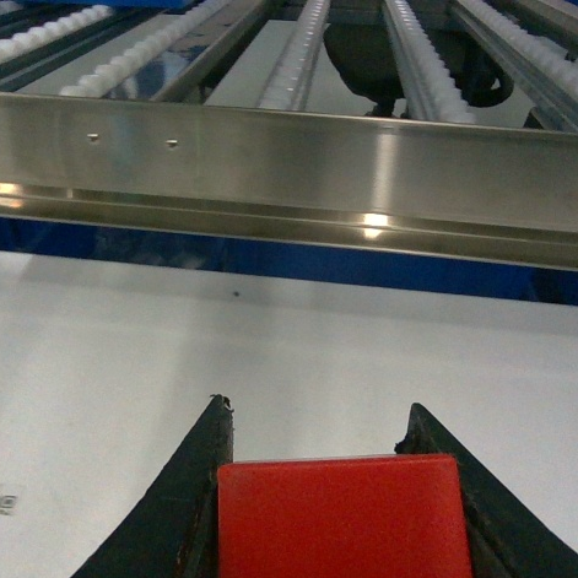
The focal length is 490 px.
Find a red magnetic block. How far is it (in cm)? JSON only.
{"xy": [377, 522], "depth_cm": 6.4}
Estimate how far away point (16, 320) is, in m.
0.427
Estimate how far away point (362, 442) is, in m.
0.353
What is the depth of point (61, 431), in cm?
35.8
